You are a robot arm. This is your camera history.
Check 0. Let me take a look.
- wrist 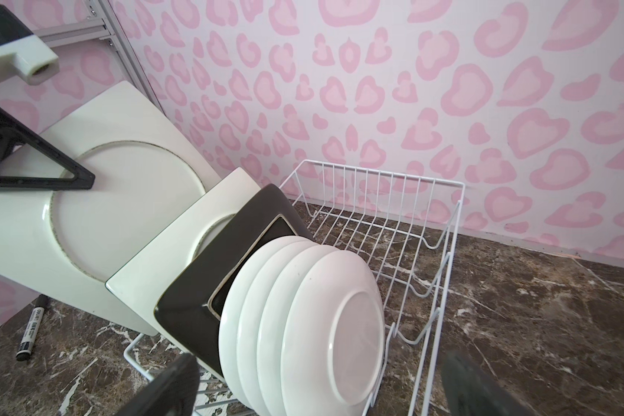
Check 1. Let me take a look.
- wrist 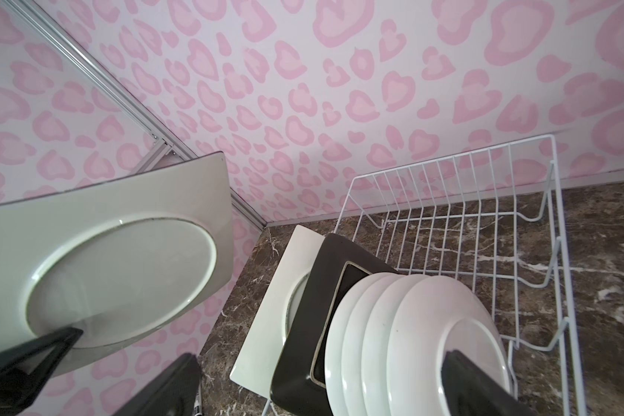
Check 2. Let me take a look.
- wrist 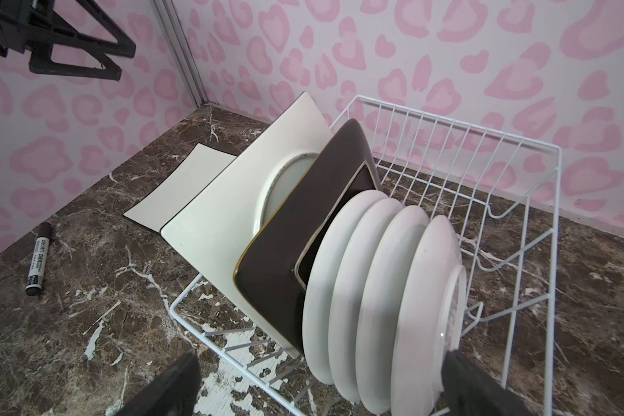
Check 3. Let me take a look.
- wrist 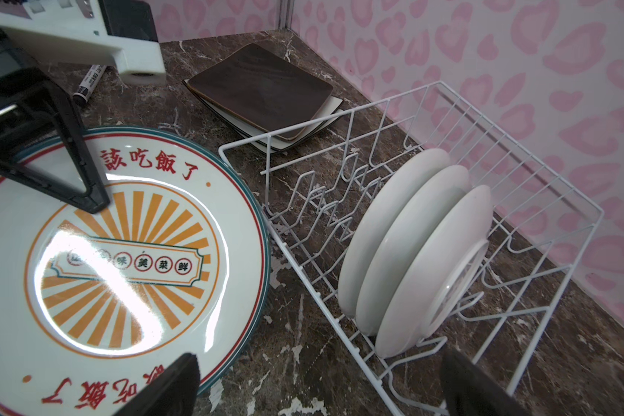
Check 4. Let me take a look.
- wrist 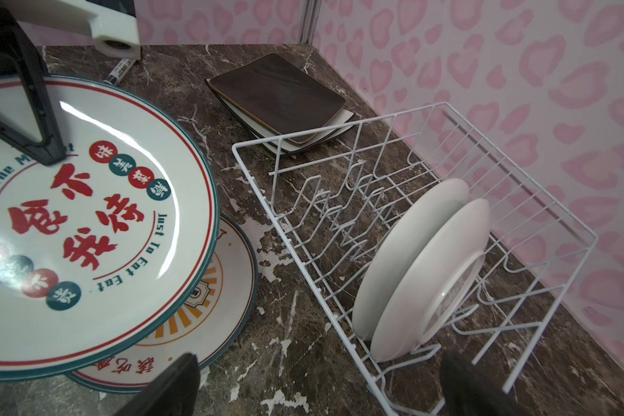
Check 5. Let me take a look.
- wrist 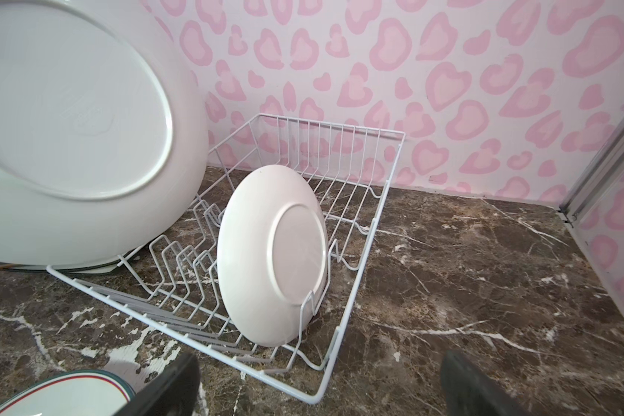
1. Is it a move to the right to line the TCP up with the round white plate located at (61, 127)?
No
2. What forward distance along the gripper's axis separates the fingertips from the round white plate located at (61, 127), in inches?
3.8
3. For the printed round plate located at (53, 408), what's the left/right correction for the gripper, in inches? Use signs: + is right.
-11.0
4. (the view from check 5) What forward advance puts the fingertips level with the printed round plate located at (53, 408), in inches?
3.7
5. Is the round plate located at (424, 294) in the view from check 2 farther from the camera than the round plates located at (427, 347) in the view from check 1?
No
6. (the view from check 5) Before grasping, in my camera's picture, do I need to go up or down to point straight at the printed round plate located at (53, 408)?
down
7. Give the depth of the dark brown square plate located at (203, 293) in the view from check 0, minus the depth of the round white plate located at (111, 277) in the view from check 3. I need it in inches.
2.5
